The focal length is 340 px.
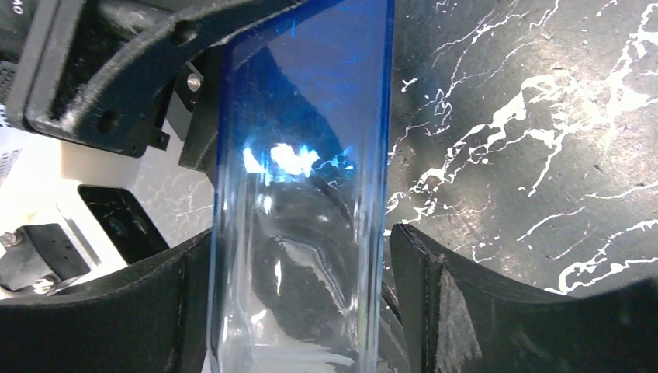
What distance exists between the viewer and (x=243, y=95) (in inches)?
4.40

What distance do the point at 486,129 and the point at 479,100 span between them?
2.4 cm

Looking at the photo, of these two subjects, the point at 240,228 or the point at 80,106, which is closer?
the point at 80,106

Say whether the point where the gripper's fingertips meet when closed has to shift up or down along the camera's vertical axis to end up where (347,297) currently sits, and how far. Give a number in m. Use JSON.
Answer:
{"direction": "down", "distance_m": 0.018}

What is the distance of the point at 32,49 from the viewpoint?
0.278 feet

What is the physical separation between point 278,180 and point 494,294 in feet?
0.233

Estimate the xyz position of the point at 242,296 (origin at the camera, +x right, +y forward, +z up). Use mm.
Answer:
(-29, 112, -35)

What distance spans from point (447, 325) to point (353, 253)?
0.038 meters

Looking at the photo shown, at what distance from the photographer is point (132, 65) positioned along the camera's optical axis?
91 millimetres

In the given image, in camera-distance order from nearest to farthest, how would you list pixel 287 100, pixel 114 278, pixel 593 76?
pixel 114 278 < pixel 287 100 < pixel 593 76

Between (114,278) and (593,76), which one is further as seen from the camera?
(593,76)

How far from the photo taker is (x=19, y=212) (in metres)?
0.115

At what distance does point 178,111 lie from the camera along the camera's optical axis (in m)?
0.421

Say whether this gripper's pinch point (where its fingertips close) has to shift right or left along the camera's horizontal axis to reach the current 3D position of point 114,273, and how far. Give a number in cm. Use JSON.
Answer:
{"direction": "left", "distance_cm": 4.9}

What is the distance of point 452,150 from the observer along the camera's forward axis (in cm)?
28.6

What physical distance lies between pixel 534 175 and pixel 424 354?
0.705 ft

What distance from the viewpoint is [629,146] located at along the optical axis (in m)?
0.232

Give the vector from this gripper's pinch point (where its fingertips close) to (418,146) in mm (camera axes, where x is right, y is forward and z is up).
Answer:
(87, 149, 56)

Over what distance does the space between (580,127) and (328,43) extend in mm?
224

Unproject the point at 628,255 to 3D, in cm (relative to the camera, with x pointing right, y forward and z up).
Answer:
(22.1, 24.6, -4.8)

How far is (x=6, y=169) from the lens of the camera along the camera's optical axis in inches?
4.38

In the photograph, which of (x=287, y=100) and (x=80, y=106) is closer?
(x=80, y=106)

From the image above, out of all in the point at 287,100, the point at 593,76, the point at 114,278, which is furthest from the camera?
the point at 593,76

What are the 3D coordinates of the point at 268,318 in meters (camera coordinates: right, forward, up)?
(-0.021, 0.113, -0.043)

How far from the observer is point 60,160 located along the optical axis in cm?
11.7

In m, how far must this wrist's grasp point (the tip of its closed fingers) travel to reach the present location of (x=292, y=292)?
0.040
